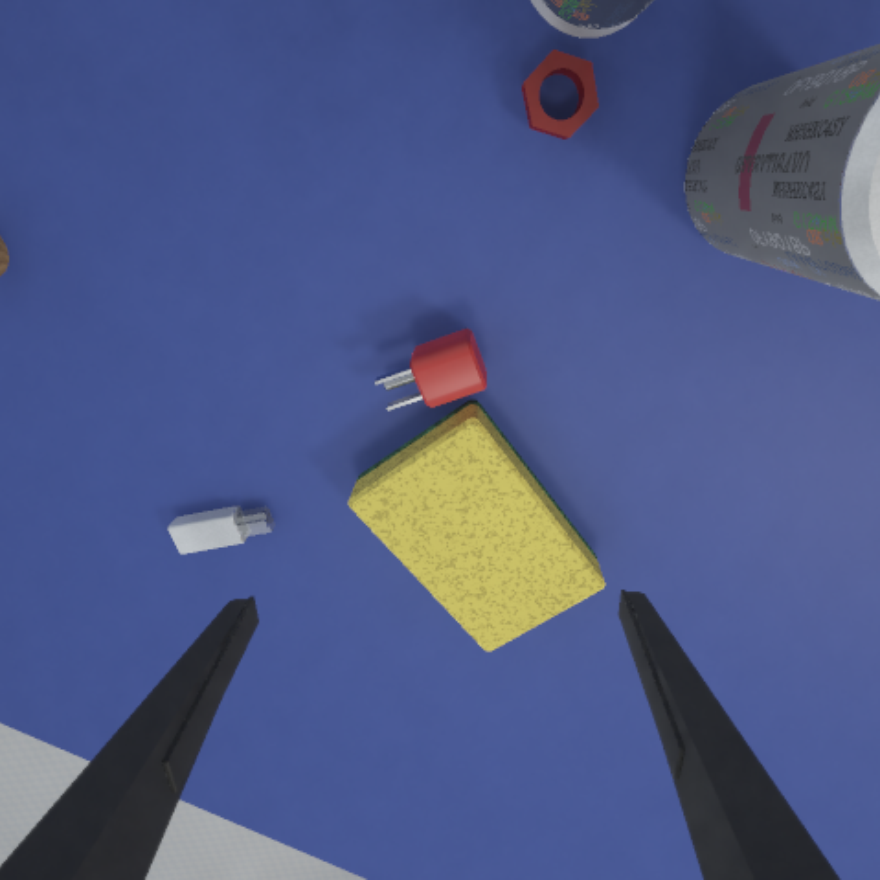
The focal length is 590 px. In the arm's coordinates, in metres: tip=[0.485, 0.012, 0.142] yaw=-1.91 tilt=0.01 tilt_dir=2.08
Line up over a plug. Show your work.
Plug: pixel (440, 372)
Spot straight below the gripper: (458, 386)
Gap right in the image ≈ -0.008 m
Gap up in the image ≈ 0.007 m
Image right, in the arm's axes = (cos(yaw), sin(yaw)) = (cos(-1.91), sin(-1.91)) = (-0.333, -0.943)
Image up, in the arm's axes = (-sin(yaw), cos(yaw)) = (0.943, -0.333)
Move = gap right * image right + gap up * image up = -0.008 * (-0.333, -0.943) + 0.007 * (0.943, -0.333) = (0.009, 0.005) m
Goal = tip + move = (0.485, 0.012) + (0.009, 0.005) = (0.494, 0.017) m
Distance to move = sqrt(0.009^2 + 0.005^2) = 0.010 m
Lined up before the move (within 0.02 m)? 0.010 < 0.02, so yes
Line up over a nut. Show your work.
Nut: pixel (583, 85)
Spot straight below the gripper: (458, 386)
Gap right in the image ≈ 0.049 m
Gap up in the image ≈ 0.112 m
Image right, in the arm's axes = (cos(yaw), sin(yaw)) = (cos(-1.91), sin(-1.91)) = (-0.333, -0.943)
Image up, in the arm's axes = (-sin(yaw), cos(yaw)) = (0.943, -0.333)
Move = gap right * image right + gap up * image up = 0.049 * (-0.333, -0.943) + 0.112 * (0.943, -0.333) = (0.089, -0.084) m
Goal = tip + move = (0.485, 0.012) + (0.089, -0.084) = (0.574, -0.072) m
Distance to move = sqrt(0.089^2 + (-0.084)^2) = 0.122 m
Lined up before the move (within 0.02 m)? 0.122 >= 0.02, so no
